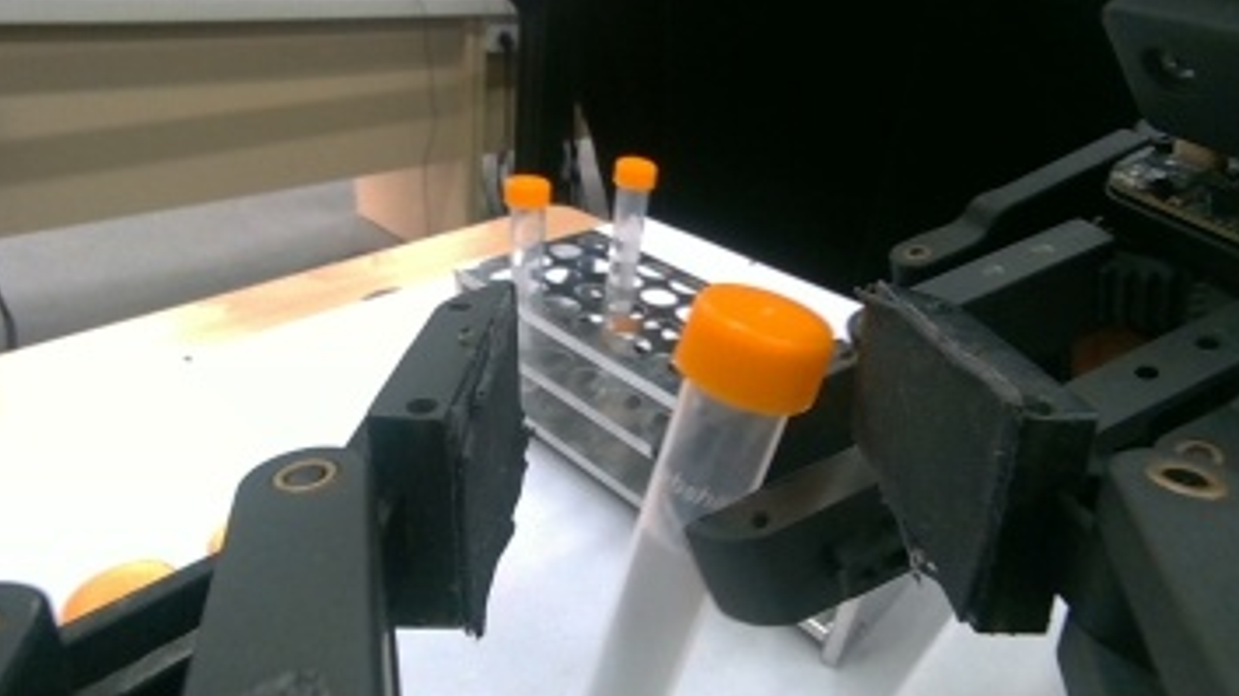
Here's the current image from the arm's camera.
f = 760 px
width (the orange cap at pixel column 754, row 348) ... 2.0 cm
